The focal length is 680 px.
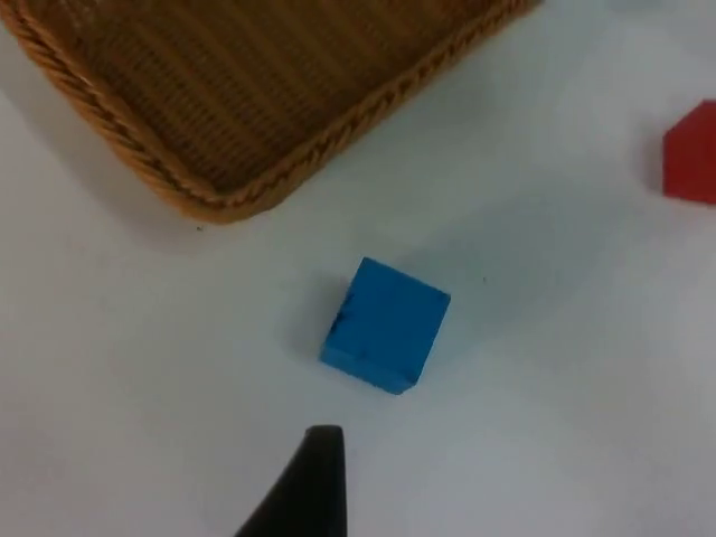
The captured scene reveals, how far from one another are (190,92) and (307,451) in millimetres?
346

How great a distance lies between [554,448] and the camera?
15.14 inches

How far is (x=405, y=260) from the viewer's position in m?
0.41

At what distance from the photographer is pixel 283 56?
429 millimetres

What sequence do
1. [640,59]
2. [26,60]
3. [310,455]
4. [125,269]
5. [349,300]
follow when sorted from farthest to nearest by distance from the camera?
[640,59] > [26,60] > [125,269] > [349,300] > [310,455]

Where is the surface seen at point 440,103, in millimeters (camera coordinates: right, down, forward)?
(52, -118, 457)

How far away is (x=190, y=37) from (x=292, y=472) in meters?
0.38

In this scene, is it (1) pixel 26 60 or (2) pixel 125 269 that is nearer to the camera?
(2) pixel 125 269

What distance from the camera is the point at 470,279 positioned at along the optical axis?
41.3cm

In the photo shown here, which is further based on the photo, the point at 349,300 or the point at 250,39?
the point at 250,39

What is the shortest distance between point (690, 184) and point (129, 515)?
371mm

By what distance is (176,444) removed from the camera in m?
0.35

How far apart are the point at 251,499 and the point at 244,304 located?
0.10 m

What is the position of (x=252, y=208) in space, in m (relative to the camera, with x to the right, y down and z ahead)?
(-0.054, -0.035, 0.337)

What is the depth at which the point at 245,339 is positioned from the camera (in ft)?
1.24

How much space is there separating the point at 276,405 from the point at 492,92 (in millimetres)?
257

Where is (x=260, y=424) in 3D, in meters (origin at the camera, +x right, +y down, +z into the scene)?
(-0.054, 0.076, 0.362)

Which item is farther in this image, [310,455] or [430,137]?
[430,137]

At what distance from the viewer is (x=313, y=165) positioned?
35.1cm

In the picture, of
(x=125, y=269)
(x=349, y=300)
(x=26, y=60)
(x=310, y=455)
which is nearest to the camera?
(x=310, y=455)

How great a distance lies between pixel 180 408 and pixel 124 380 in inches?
1.28

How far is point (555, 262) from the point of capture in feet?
1.40

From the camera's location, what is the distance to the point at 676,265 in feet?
1.45
